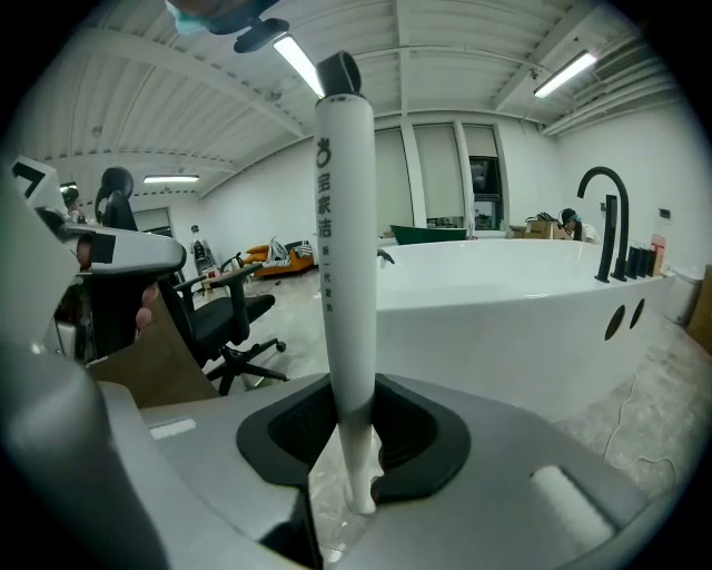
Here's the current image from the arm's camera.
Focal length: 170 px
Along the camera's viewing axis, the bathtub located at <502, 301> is 202 mm out.
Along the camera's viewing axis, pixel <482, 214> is 2582 mm out.
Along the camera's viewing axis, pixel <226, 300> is 838 mm out.
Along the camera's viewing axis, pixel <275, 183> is 3010 mm out.
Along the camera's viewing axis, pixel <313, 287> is 2286 mm out.
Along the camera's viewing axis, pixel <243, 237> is 3589 mm out.
